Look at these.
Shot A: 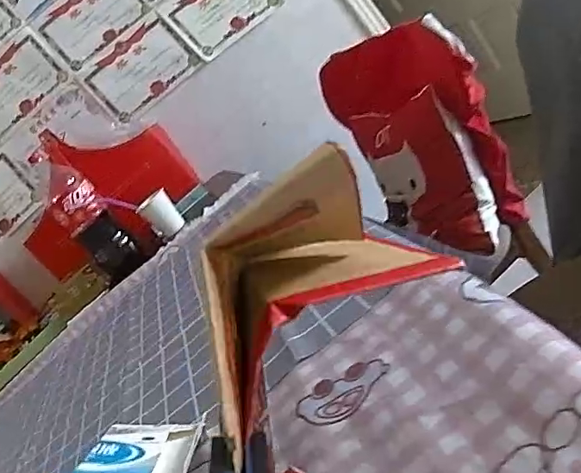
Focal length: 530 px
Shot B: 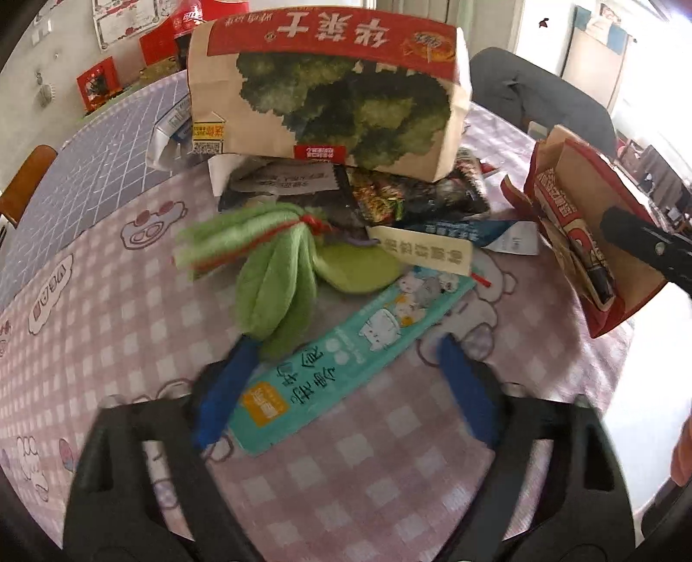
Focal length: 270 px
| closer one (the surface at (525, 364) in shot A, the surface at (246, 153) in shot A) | surface at (525, 364) in shot A |
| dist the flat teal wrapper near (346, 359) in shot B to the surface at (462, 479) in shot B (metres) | 0.080 |
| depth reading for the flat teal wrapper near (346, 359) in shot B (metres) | 0.116 |
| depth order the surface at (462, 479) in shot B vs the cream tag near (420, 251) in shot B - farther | cream tag near (420, 251) in shot B |
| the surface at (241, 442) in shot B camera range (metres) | 0.092 |
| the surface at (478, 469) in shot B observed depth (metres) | 0.083 |
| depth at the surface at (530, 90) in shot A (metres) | 0.708 |
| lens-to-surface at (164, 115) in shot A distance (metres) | 1.361 |
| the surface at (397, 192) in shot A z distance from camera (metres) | 1.057 |
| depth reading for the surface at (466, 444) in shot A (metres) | 0.243 |
